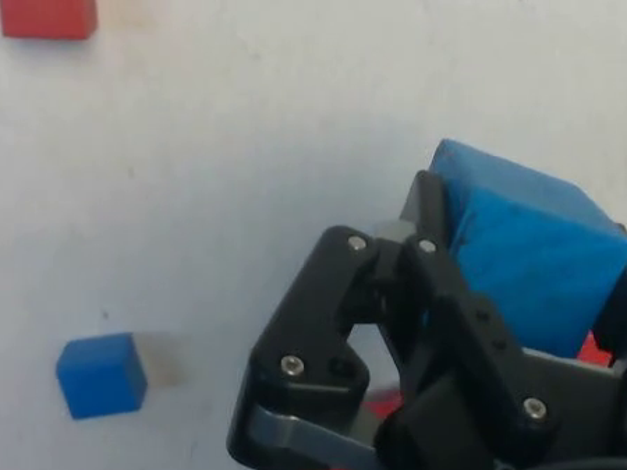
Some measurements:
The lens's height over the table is 37.2 centimetres.
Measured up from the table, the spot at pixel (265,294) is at 0.0 centimetres.
